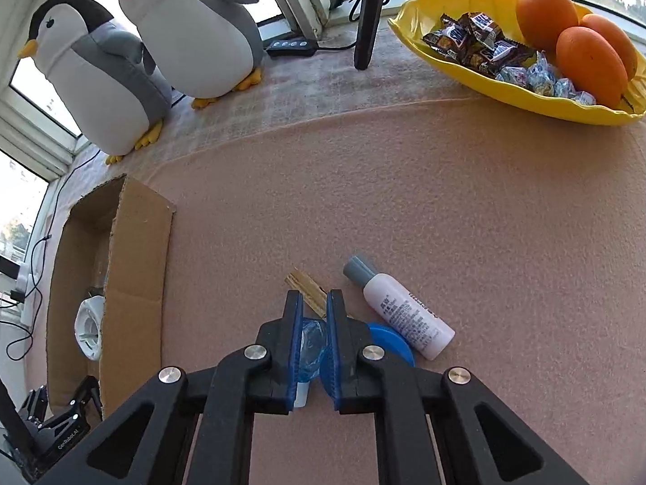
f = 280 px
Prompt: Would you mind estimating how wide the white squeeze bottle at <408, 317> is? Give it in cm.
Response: 2.0 cm or so.

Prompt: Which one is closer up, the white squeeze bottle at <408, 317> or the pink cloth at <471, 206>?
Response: Going with the white squeeze bottle.

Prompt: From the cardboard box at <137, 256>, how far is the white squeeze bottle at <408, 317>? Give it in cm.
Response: It's about 20.1 cm.

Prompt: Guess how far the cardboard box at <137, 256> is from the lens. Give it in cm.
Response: The cardboard box at <137, 256> sits about 19.2 cm away.

